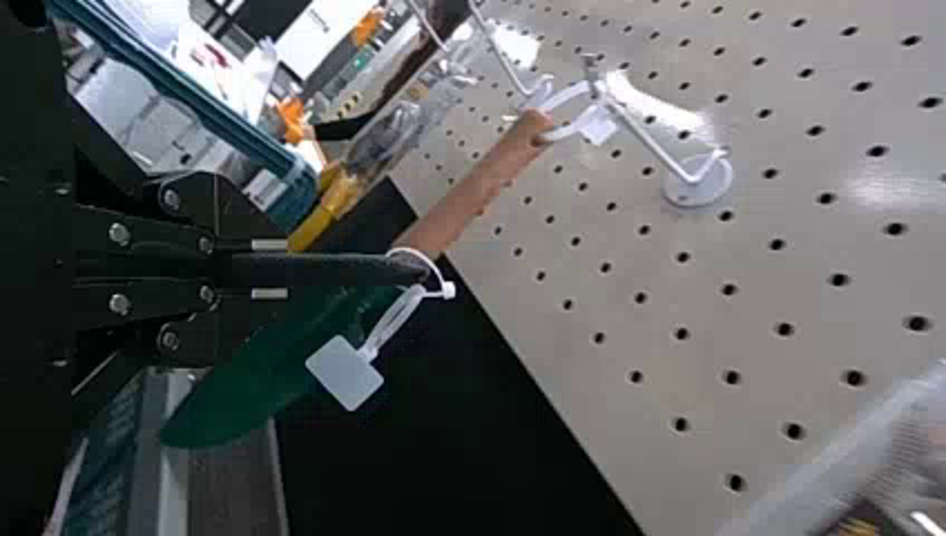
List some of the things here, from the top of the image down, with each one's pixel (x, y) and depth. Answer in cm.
1. white metal pegboard hook: [541, 88], 38.3 cm
2. white zip tie tag: [603, 128], 22.5 cm
3. white metal pegboard hook: [701, 179], 25.4 cm
4. yellow plastic tool: [340, 195], 34.1 cm
5. beige pegboard: [699, 358], 21.4 cm

